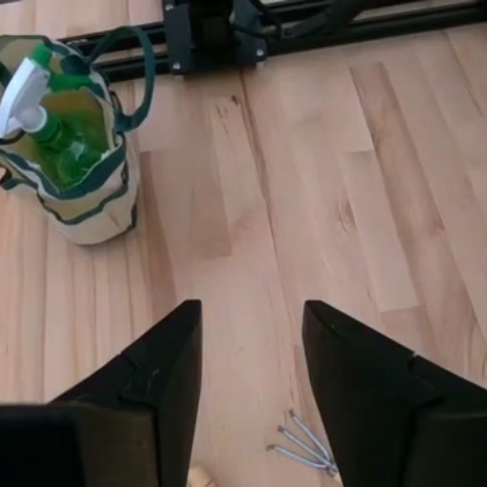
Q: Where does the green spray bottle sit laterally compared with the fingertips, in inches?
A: Left: 6.3 inches
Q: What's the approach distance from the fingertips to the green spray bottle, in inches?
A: Around 12.8 inches
